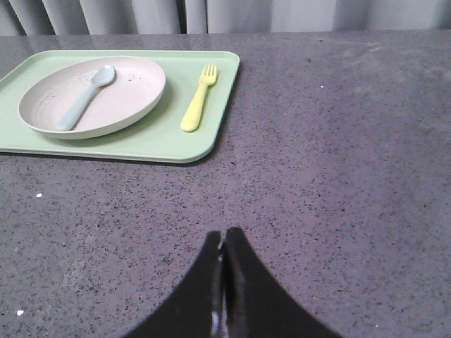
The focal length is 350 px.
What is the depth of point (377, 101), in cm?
45.0
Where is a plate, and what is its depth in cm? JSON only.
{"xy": [122, 102], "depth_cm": 49.3}
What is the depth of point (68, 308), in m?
0.279
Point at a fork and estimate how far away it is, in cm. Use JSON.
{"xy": [192, 119], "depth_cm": 43.9}
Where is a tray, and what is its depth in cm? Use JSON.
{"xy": [156, 139], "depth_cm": 42.7}
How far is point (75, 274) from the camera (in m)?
0.301
